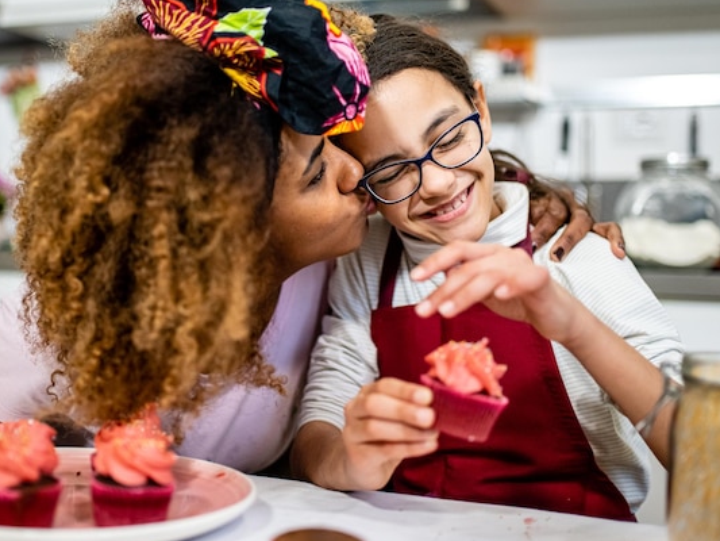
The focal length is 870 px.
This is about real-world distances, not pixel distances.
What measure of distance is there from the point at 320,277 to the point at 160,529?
703 mm

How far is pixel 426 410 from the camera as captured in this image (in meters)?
0.80

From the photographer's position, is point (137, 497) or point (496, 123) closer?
point (137, 497)

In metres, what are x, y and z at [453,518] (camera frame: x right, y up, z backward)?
(0.09, -0.25, -0.87)

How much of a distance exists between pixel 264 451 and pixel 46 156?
60 cm

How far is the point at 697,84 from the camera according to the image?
2.43 metres

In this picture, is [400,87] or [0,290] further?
[0,290]

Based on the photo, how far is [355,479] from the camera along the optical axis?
948 millimetres

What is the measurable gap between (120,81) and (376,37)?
1.69 ft

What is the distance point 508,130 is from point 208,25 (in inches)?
72.7

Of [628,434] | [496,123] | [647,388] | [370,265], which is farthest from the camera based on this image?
[496,123]

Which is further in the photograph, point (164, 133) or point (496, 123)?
point (496, 123)

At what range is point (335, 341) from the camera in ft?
4.15

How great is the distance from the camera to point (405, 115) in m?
1.16

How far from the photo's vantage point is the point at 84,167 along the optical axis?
79 centimetres

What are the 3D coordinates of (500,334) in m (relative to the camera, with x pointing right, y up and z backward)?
(0.19, -0.09, -1.18)

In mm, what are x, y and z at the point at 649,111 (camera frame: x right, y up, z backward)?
(827, 454, -2504)

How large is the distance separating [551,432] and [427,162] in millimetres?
391

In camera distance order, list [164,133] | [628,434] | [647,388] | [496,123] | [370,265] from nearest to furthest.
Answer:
[164,133]
[647,388]
[628,434]
[370,265]
[496,123]

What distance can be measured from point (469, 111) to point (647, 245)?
1011 millimetres

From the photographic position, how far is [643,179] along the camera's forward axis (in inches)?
84.7

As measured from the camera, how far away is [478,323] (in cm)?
119

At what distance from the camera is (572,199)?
1365 millimetres
